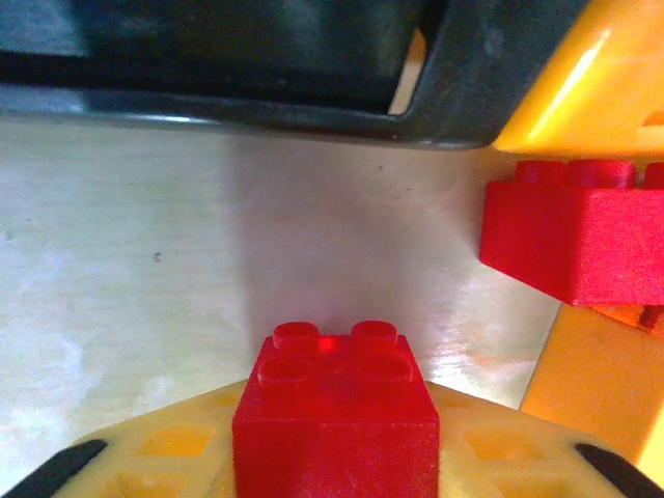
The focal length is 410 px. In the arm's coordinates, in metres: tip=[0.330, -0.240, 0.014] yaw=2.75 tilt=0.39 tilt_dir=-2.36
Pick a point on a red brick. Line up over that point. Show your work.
Red brick: pixel (334, 410)
Spot straight below the gripper: (336, 376)
Error right in the image: about -0.005 m
Error up in the image: about 0.009 m (measured in the arm's xy plane; from this camera angle, the point appears below the landing spot)
Image right, in the arm's axes = (cos(yaw), sin(yaw)) = (cos(2.75), sin(2.75)) = (-0.924, 0.382)
Image up, in the arm's axes = (-sin(yaw), cos(yaw)) = (-0.382, -0.924)
Move = error right * image right + error up * image up = -0.005 * (-0.924, 0.382) + 0.009 * (-0.382, -0.924) = (0.001, -0.010) m
Goal = tip + move = (0.330, -0.240) + (0.001, -0.010) = (0.331, -0.250) m
Distance to move = sqrt(0.001^2 + (-0.010)^2) = 0.010 m
Already lined up (within 0.02 m)? 0.010 < 0.02, so yes
